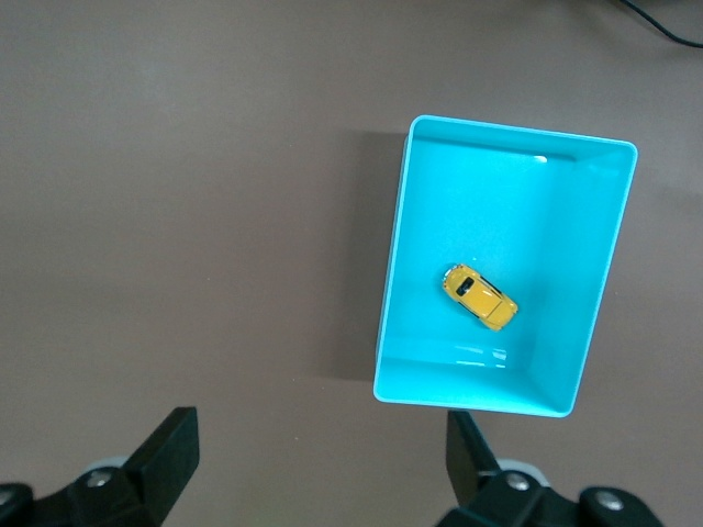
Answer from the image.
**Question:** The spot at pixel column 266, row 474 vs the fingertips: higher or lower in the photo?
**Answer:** lower

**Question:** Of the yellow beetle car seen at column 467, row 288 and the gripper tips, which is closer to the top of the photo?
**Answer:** the yellow beetle car seen at column 467, row 288

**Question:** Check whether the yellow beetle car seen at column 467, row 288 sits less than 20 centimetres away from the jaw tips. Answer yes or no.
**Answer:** no

